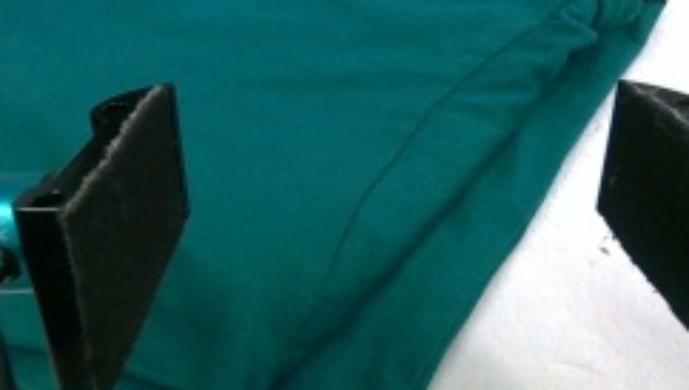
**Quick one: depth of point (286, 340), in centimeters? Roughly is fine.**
That's 15 cm.

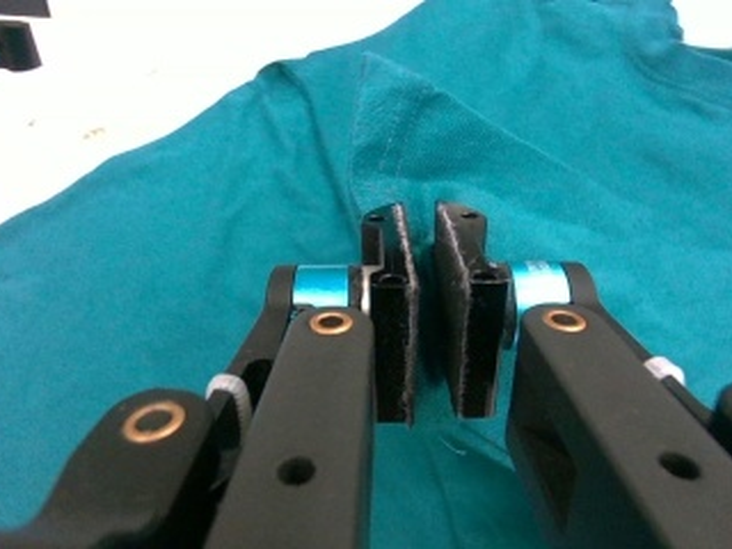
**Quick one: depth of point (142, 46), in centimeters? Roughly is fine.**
That's 36 cm.

